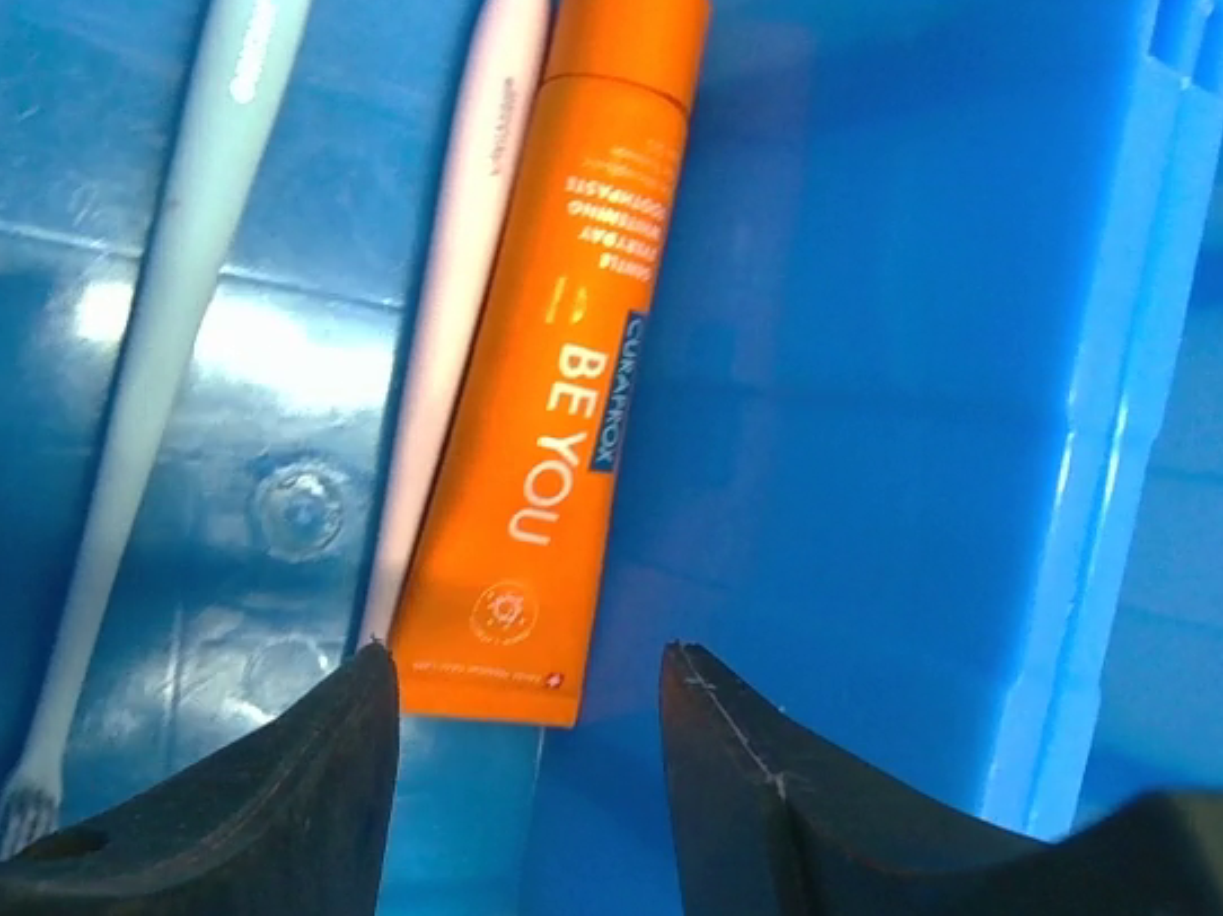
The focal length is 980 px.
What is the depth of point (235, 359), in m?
0.179
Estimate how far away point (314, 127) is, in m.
0.178
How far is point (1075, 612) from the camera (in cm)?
13.6
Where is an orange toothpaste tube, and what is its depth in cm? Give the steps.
Position in the image: (490, 635)
Opposite edges: (477, 335), (637, 365)
Span in pixels = √((637 − 477)² + (365 − 335)²) = 163 px
Actual span ≈ 3.2 cm
Distance = focal length × actual span ÷ span in pixels = 980 × 3.2 ÷ 163 = 19.2 cm
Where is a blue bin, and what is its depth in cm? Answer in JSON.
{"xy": [1063, 526], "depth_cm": 13.0}
